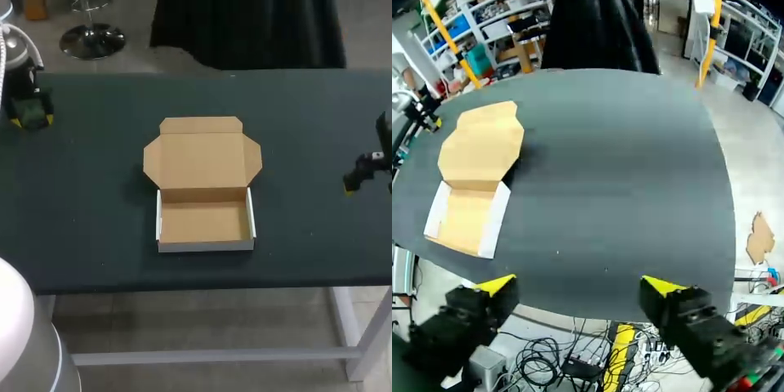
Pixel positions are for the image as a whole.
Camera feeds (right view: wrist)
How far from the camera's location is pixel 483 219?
321mm

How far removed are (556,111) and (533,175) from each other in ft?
0.650

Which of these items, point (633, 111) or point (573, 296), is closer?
point (573, 296)

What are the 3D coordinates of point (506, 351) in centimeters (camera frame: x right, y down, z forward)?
(-48.6, 93.8, 69.0)

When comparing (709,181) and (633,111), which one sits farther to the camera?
(633,111)

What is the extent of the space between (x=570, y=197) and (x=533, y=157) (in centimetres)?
13.2

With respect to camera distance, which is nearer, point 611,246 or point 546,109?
point 611,246

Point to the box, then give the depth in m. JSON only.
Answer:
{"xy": [471, 201], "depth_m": 0.343}

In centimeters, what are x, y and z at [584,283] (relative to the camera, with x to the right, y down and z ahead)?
(-0.4, 14.0, 26.4)

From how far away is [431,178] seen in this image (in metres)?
0.401

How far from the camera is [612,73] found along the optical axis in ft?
1.651

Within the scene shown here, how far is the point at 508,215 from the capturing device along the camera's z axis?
0.322 metres

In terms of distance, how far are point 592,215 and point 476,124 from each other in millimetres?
333

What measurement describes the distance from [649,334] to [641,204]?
0.920 m

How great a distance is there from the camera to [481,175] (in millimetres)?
313

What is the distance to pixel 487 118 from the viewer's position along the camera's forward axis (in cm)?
32.9

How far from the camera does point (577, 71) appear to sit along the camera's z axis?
1.711 ft

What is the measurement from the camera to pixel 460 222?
324 millimetres
